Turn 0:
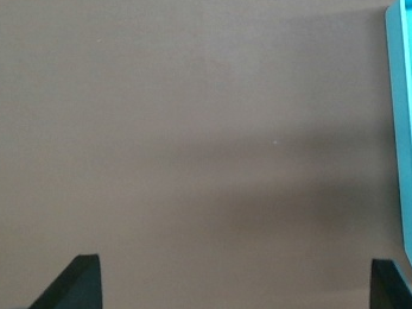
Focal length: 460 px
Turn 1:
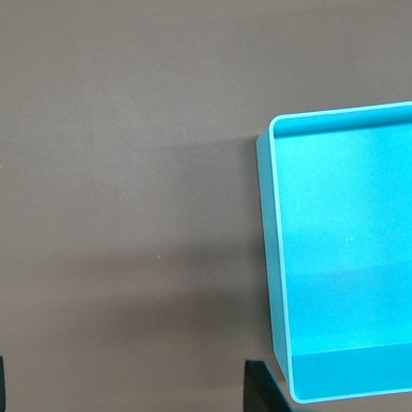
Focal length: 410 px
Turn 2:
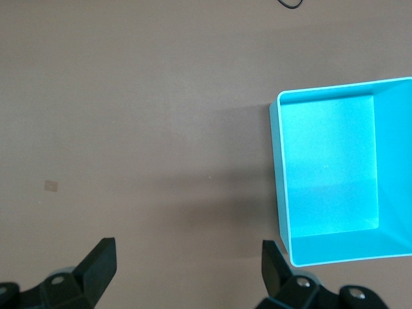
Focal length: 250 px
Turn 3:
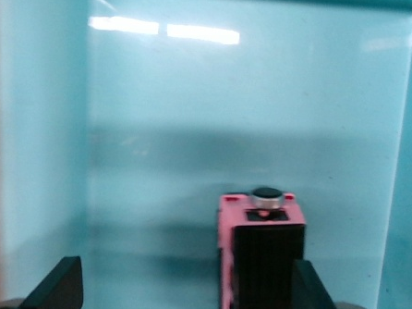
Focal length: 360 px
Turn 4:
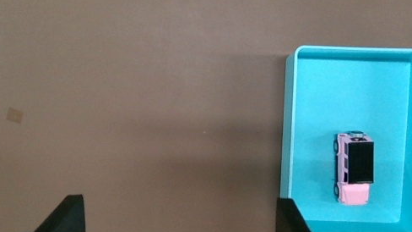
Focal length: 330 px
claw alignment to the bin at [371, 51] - 26 centimeters right, then 7 centimeters up
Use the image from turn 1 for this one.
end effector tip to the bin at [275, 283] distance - 36 centimeters
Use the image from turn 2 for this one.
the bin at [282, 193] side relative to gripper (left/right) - Right
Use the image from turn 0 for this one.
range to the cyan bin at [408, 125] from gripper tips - 33 centimeters
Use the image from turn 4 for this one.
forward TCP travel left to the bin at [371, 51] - 32 centimeters
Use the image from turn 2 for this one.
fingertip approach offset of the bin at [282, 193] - 31 centimeters
